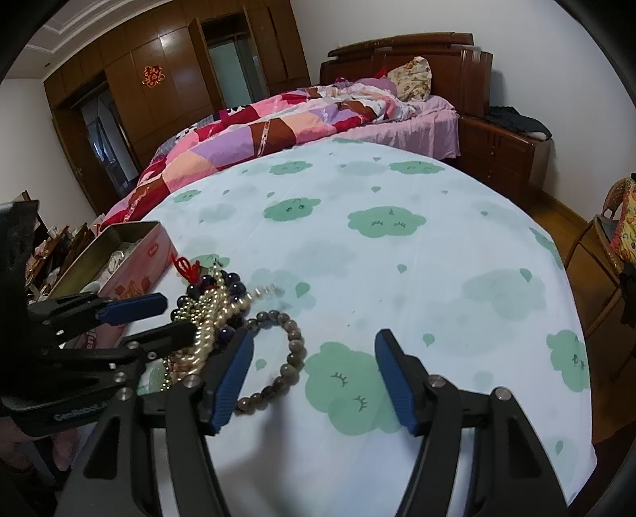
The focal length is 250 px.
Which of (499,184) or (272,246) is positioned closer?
(272,246)

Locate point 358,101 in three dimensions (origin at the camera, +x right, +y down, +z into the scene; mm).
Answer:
(258, -910, 1058)

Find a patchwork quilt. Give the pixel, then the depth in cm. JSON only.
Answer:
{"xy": [278, 127], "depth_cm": 89.6}

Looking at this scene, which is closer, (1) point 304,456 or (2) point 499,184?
(1) point 304,456

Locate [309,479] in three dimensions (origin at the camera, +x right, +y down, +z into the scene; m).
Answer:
(0.000, 0.100, 0.085)

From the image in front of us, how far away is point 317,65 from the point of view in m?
2.39

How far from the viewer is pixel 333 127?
37.53 inches

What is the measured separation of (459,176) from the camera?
0.23 metres

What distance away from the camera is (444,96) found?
1.09m

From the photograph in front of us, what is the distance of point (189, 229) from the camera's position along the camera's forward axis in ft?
0.97

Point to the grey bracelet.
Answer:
[292,350]

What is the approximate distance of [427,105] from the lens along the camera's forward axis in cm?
108.6

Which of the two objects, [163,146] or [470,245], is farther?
[163,146]

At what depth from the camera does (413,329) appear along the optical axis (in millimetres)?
133

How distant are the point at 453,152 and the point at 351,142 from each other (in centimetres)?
121.1

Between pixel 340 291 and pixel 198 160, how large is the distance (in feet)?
2.94

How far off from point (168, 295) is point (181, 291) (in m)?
0.02

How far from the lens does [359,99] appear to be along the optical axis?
1.07 m

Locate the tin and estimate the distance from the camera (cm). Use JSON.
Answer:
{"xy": [131, 263], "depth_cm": 19.8}

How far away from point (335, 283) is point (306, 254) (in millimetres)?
44
